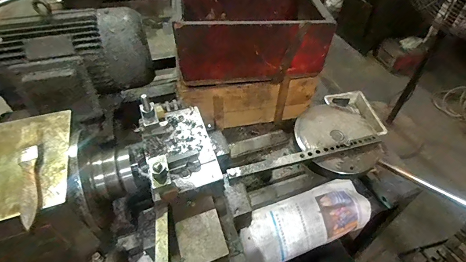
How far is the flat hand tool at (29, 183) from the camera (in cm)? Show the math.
Edge pixels: (29, 147), (28, 230)
Real size parallel to the image plane ≈ 9.5 cm
Size in pixels = √((29 - 28)² + (230 - 147)²) = 83 px
Focal length ≈ 280 px
Distance = focal length × real size / size in pixels = 280 × 9.5 / 83 = 32.0 cm
